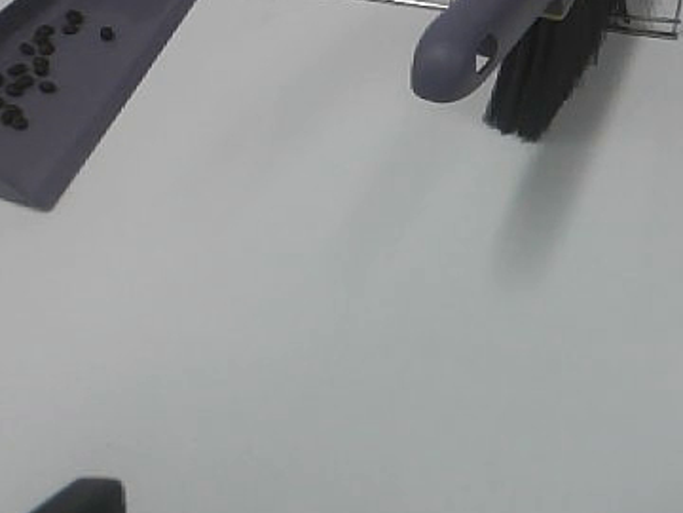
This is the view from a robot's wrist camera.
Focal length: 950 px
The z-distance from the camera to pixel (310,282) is 19 in.
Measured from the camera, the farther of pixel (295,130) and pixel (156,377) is pixel (295,130).
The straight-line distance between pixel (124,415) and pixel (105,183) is 6 in.
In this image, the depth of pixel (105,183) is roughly 21 in.
